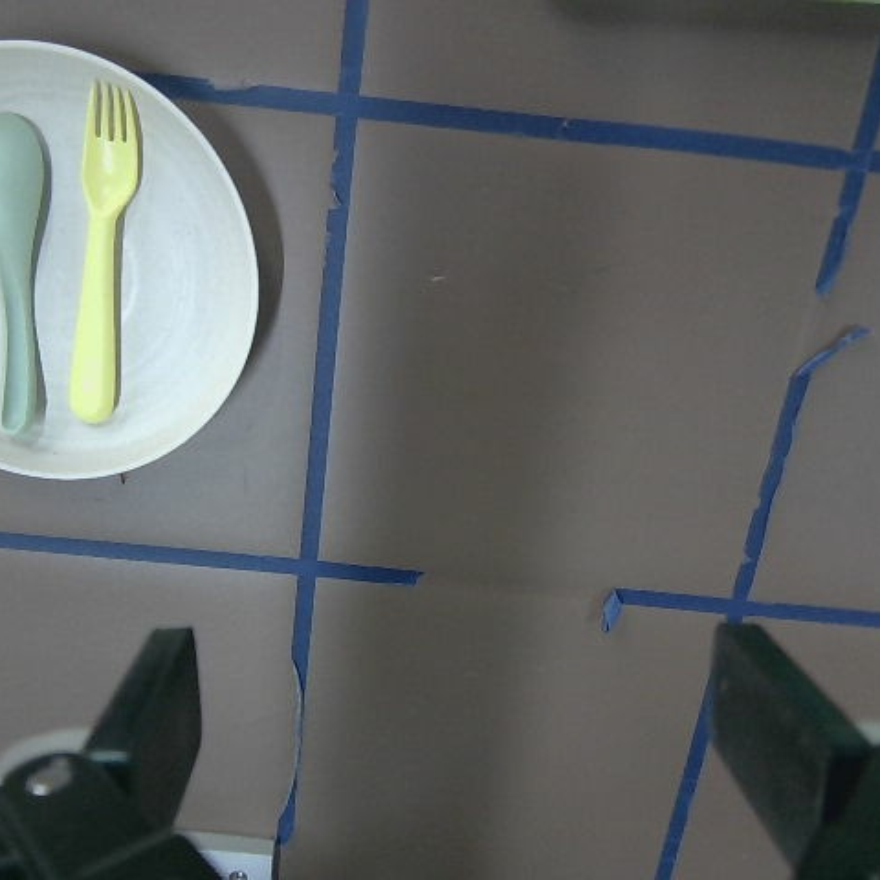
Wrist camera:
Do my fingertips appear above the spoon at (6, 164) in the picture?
no

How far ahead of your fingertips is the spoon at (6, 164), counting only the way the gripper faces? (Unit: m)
0.265 m

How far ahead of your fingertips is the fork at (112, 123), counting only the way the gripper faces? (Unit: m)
0.258 m

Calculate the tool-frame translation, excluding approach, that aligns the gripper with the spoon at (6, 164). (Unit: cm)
left: 19.7 cm; up: 11.3 cm

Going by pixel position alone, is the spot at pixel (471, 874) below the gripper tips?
yes

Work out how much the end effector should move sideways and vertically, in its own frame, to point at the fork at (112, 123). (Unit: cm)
left: 14.3 cm; up: 13.0 cm

